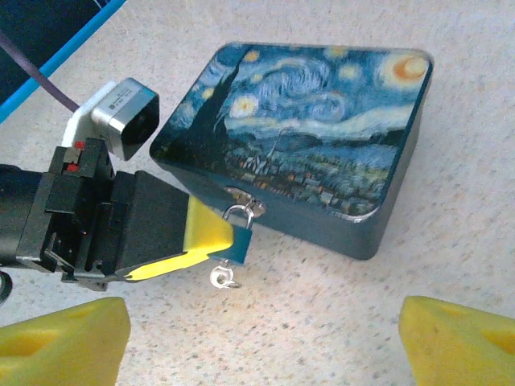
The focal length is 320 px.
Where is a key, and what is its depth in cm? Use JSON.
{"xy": [224, 276], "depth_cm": 22.7}
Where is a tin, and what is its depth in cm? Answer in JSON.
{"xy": [323, 137], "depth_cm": 19.4}
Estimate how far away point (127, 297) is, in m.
0.271
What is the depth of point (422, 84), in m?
0.190
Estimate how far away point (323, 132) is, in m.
0.196
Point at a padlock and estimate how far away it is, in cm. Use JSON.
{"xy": [240, 241], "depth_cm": 21.3}
